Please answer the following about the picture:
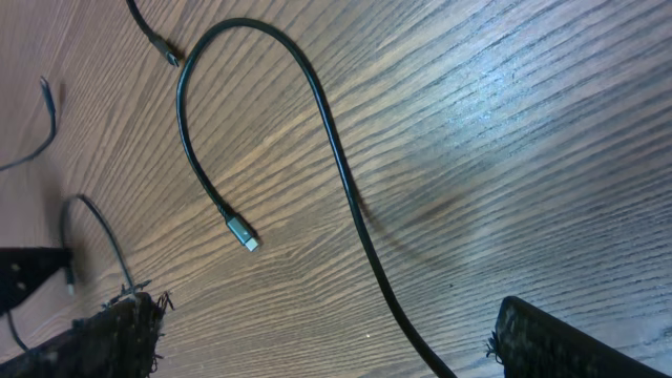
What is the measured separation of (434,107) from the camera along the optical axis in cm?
16.5

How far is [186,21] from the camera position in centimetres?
24.1

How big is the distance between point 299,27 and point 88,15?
0.24 metres

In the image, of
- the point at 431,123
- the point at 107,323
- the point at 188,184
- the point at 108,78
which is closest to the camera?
the point at 107,323

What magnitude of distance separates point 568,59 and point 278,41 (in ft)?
0.48

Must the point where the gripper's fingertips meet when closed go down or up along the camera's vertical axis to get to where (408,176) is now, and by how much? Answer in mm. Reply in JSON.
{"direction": "up", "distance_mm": 40}

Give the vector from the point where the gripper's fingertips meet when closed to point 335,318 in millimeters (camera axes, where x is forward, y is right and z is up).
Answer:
(128, 2, -51)

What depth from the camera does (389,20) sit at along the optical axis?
6.62 inches

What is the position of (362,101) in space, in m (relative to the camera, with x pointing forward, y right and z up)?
(0.183, 0.016, 0.046)

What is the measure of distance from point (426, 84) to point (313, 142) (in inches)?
2.90

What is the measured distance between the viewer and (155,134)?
286mm

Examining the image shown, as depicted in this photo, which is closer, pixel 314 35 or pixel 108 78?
pixel 314 35

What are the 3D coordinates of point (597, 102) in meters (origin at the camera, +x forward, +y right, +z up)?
(0.132, 0.104, 0.033)

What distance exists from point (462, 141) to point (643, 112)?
0.07m

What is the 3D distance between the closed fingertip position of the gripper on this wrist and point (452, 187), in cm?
10.0

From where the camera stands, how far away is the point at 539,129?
5.68 inches

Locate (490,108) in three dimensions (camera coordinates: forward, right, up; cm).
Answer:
(15.3, 7.1, 3.5)

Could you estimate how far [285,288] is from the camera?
0.24 meters

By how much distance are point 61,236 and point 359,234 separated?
17.18 inches

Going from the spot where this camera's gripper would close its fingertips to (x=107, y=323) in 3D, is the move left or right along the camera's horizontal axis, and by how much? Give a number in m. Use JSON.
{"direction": "left", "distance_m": 0.050}

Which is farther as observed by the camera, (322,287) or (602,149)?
(322,287)

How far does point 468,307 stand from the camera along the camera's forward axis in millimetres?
175

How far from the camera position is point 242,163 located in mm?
239

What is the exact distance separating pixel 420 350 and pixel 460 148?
11.7cm

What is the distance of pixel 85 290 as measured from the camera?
1.403ft

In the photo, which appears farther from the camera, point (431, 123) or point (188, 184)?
point (188, 184)

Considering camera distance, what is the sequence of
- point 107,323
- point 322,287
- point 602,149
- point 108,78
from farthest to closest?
1. point 108,78
2. point 322,287
3. point 602,149
4. point 107,323
